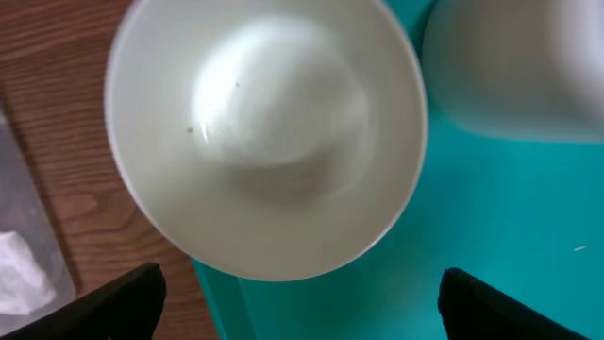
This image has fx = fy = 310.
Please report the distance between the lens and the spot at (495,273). 15.5 cm
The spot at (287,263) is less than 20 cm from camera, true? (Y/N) Y
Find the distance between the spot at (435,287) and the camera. 16.3 cm
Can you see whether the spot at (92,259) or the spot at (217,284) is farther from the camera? the spot at (92,259)
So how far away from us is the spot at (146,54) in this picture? 12.0 cm
